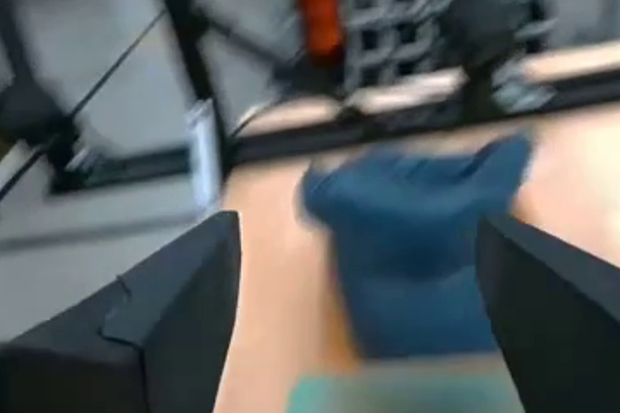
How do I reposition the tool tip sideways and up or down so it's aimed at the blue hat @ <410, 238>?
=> Right by 71 millimeters, then down by 160 millimeters.
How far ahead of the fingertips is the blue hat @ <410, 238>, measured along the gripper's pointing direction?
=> 267 millimeters.
